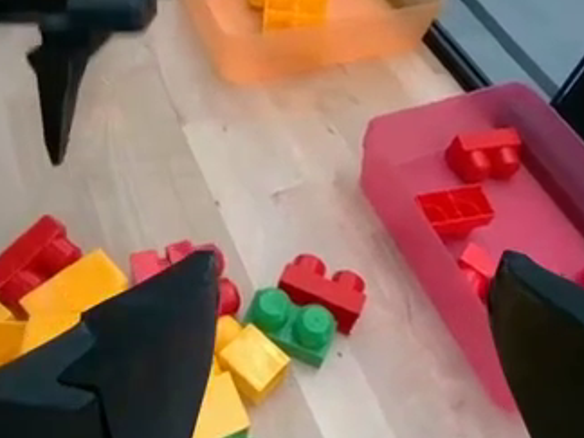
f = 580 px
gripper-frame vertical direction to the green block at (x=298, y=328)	down
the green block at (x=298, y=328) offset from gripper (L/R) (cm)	1.5 left
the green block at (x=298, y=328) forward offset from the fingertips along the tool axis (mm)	241
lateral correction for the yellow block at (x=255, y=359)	left
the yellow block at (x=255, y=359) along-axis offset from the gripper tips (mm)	221
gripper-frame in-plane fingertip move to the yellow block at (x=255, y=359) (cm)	4.3 left / 19.6 down
